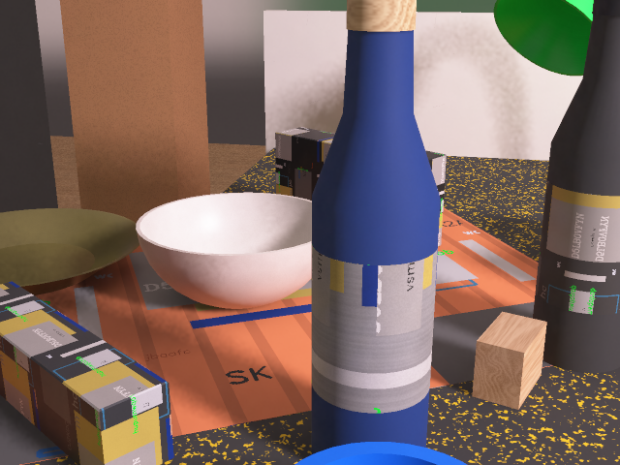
Operator: Need to know if the bottle at (374, 245) is further from the camera than the block at (509, 359).
Robot: Nope
Operator: If I'm looking through this camera, how far away is the bowl at (231, 234)? In inches, please. Digits only.
Robot: 25.4
Operator: How far back from the lens is the surface at (530, 452)? In inches, please. Digits only.
Robot: 15.7
Operator: What depth does the camera see the surface at (608, 285) at? In inches, please. Digits only.
Robot: 18.0
Operator: Between the surface at (324, 371) and the surface at (287, 387), how much farther out is the latter? In inches, please. Digits only.
Robot: 3.7
Operator: Tell me the distance from the viewpoint to the surface at (499, 382). In inches, please. Digits only.
Robot: 17.3
Operator: how far is the bowl at (231, 234) from the bottle at (374, 245) in real life
In inches, please. Digits only.
Robot: 12.8
Operator: At what distance from the camera does the surface at (194, 379) appear? In inches, please. Digits only.
Robot: 18.5
